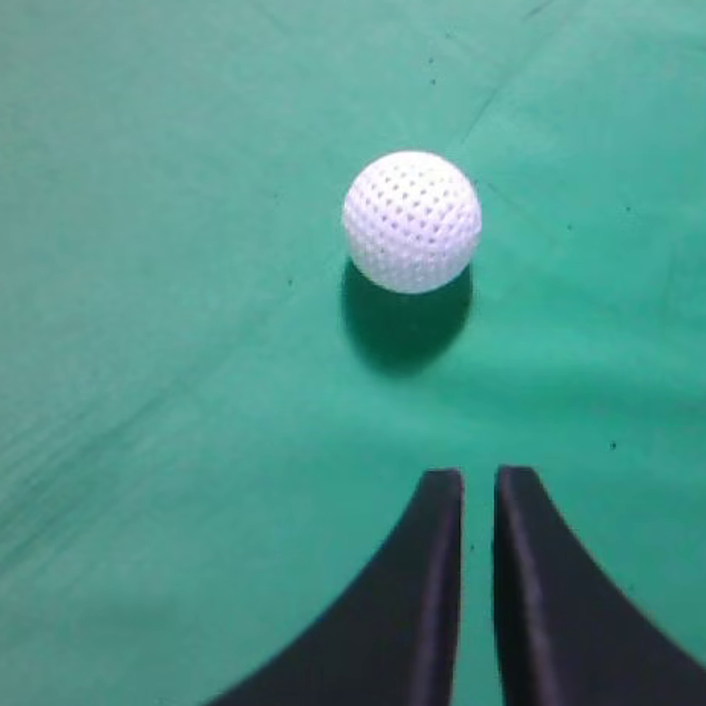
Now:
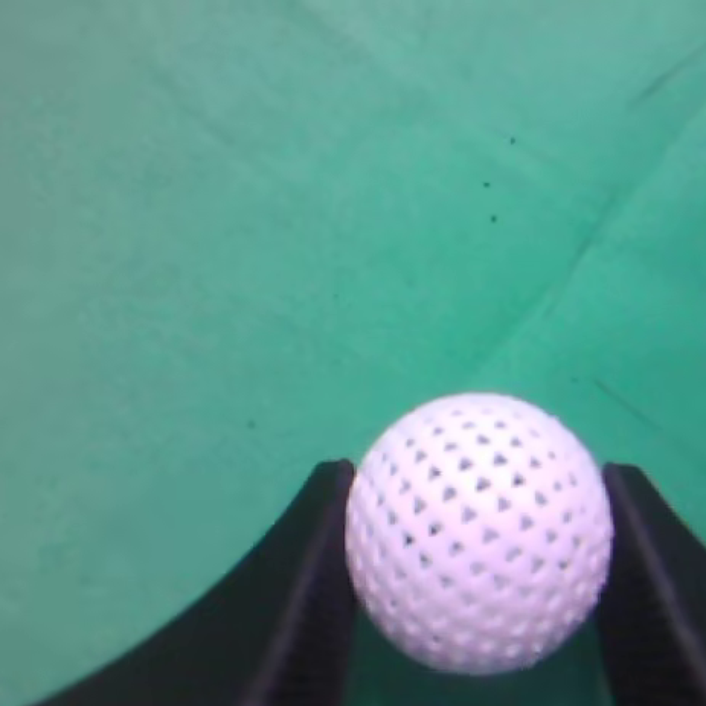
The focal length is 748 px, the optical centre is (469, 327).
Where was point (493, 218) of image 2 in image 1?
[433, 81]
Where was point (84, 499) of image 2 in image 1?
[175, 231]
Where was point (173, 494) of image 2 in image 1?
[228, 232]
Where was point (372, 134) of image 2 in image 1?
[363, 26]
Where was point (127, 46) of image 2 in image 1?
out of view
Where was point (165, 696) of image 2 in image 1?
on the gripper
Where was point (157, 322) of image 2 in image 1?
[225, 129]
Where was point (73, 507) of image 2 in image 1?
[168, 235]
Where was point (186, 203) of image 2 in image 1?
[247, 59]
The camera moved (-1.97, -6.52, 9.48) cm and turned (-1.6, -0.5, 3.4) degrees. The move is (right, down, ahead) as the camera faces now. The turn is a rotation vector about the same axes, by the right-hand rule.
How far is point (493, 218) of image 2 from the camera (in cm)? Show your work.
Same point in image 1: (433, 81)
Lens distortion: small
Corrected for the turn = (433, 81) rotated by (1.6, 0.5, -3.4) degrees = (424, 60)
Shift in y = 60 - 218 = -158 px
Pixels from centre = 60 - 327 = -267 px
Depth = (focal length × move down - pixels from centre × move ahead) / shift = (748 × (-6.52) - (-267) × 9.48) / (-158) = (-4876.96 - (-2531.16)) / (-158) = -2345.8 / (-158) = 14.8 cm
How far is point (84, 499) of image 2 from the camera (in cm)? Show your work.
Same point in image 1: (175, 231)
Lens distortion: small
Corrected for the turn = (175, 231) rotated by (1.6, 0.5, -3.4) degrees = (176, 228)
Shift in y = 228 - 499 = -271 px
Pixels from centre = 228 - 327 = -99 px
Depth = (focal length × move down - pixels from centre × move ahead) / shift = (748 × (-6.52) - (-99) × 9.48) / (-271) = (-4876.96 - (-938.52)) / (-271) = -3938.44 / (-271) = 14.5 cm
